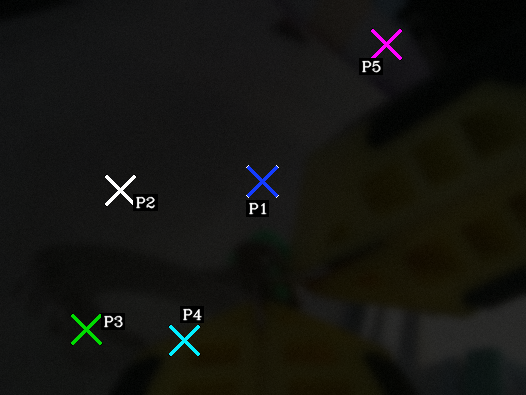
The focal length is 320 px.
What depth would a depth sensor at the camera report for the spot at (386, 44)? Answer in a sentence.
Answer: The spot at (386, 44) is at a depth of 59.6 cm.
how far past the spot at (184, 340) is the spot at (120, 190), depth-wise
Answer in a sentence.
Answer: The additional distance from the camera to the spot at (120, 190), beyond the spot at (184, 340), is 17.4 cm.
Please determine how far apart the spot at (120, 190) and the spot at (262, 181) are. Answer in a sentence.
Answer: The direct distance between the spot at (120, 190) and the spot at (262, 181) works out to 13.2 cm.
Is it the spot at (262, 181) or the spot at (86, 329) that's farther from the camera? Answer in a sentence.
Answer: Comparing the spot at (262, 181) with the spot at (86, 329), the object at greater depth is the spot at (262, 181).
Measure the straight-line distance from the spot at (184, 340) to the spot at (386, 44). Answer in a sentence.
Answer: A string stretched from the spot at (184, 340) to the spot at (386, 44) would measure 66.6 cm.
